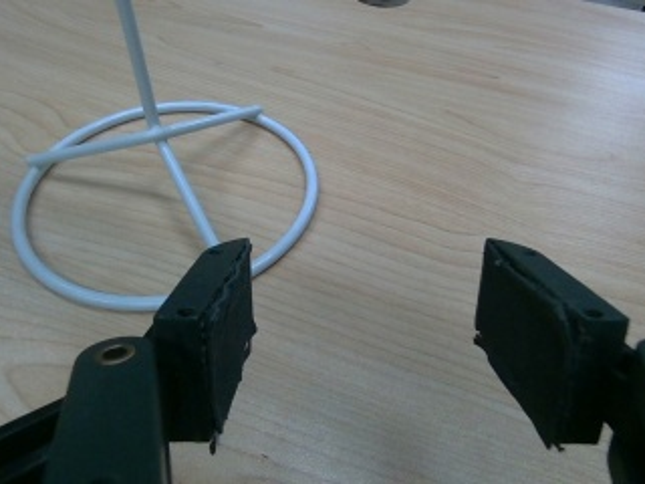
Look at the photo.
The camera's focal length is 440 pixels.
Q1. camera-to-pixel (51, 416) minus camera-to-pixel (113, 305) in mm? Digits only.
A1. -100

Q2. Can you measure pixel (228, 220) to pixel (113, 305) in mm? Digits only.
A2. 59

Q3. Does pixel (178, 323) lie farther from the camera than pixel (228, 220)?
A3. no

